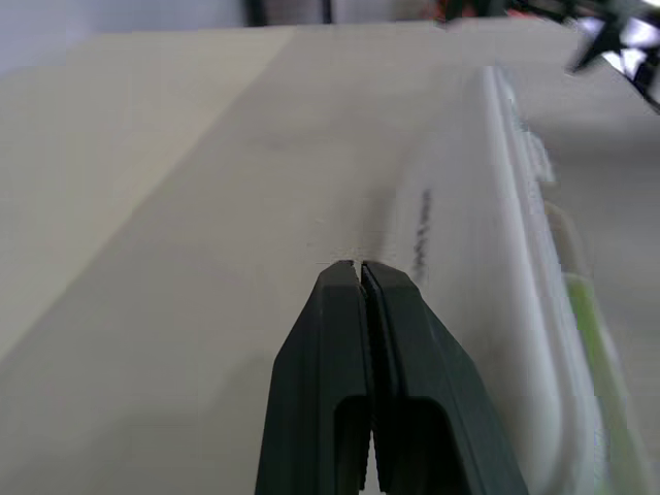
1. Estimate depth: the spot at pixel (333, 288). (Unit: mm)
76 millimeters.
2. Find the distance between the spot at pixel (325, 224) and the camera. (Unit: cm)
Maybe 23.6 centimeters.
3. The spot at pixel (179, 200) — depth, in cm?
The camera is 27.2 centimeters from the spot at pixel (179, 200).
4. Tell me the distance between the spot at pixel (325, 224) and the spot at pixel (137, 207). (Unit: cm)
That's roughly 12.9 centimeters.
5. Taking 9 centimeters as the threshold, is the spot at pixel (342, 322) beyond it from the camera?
no
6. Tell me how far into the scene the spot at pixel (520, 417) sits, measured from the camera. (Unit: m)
Close to 0.080 meters.
